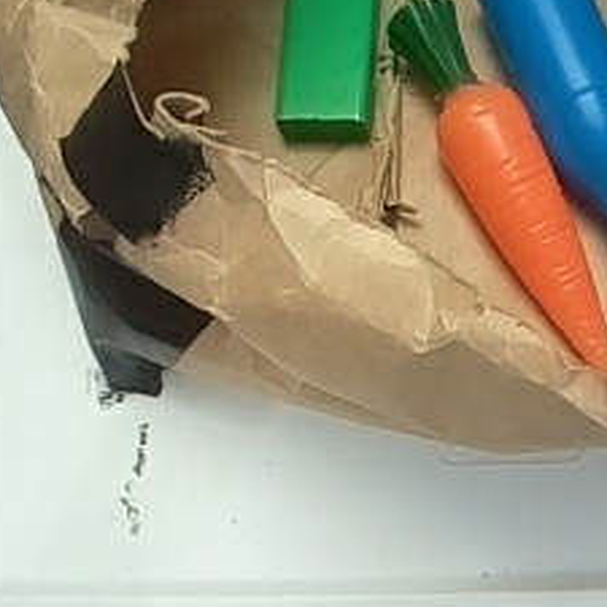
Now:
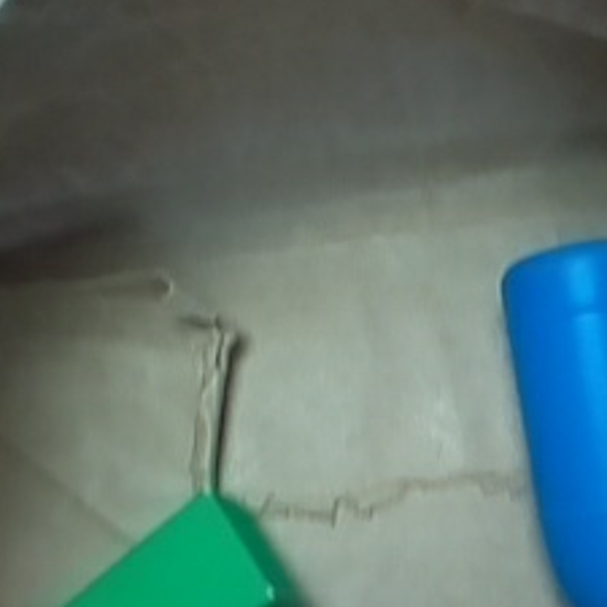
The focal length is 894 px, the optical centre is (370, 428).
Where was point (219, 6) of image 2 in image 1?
out of view
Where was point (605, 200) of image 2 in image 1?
out of view
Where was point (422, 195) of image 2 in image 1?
out of view
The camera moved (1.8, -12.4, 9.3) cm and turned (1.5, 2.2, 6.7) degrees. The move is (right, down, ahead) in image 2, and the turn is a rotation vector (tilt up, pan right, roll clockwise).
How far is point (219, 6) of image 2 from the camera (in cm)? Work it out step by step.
Match in image 1: out of view, so can't triangulate
Depth ~ 17.2 cm
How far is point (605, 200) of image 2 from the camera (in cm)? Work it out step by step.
Match in image 1: out of view, so can't triangulate
Depth ~ 21.5 cm
